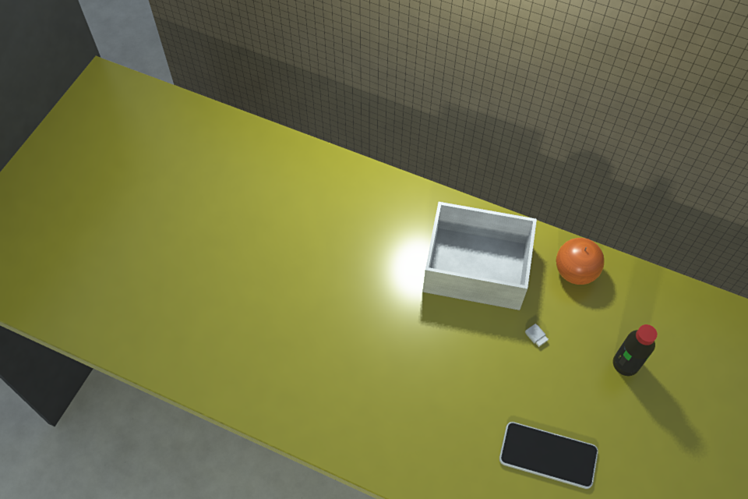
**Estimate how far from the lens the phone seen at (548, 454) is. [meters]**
1.35m

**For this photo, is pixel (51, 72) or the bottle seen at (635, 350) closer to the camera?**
The bottle seen at (635, 350)

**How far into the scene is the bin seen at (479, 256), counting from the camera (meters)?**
1.53m

